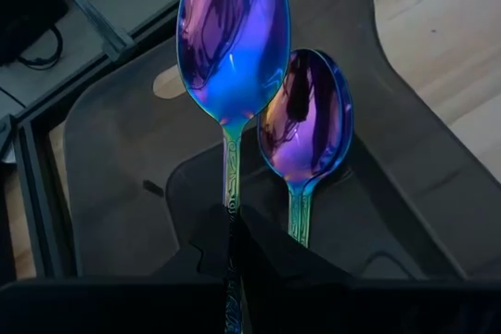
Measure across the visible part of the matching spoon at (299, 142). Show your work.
Real size ≈ 4.3 cm
Edge pixels: (258, 125), (342, 161)
Size in pixels = √((342 − 258)² + (161 − 125)²) = 91 px
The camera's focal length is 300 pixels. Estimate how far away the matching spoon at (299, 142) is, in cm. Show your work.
Distance from the camera = focal length × real size / size in pixels = 300 × 4.3 / 91 = 14.2 cm
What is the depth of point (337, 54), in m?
0.20
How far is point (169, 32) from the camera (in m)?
0.25
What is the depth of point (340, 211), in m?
0.16
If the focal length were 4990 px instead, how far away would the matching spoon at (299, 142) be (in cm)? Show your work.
Distance from the camera = focal length × real size / size in pixels = 4990 × 4.3 / 91 = 235.8 cm
